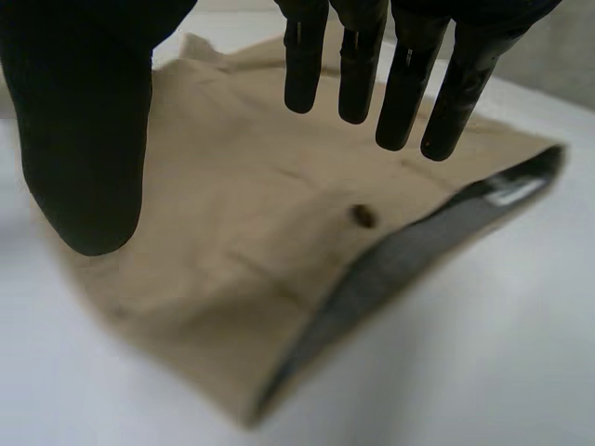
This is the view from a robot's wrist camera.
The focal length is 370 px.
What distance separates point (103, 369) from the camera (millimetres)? Approx. 234 mm
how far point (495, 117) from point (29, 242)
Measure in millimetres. Approx. 608 mm
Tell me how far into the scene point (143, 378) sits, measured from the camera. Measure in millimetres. Approx. 232 mm
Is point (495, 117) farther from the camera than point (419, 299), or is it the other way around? Point (495, 117)
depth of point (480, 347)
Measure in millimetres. Approx. 262 mm
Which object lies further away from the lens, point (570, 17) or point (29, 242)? Point (570, 17)
